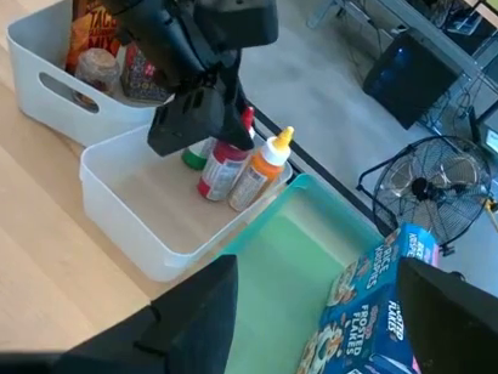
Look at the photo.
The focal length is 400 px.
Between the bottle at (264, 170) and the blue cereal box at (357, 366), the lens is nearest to the blue cereal box.
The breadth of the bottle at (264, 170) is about 3.3 centimetres.
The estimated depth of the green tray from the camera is 48.1 centimetres.
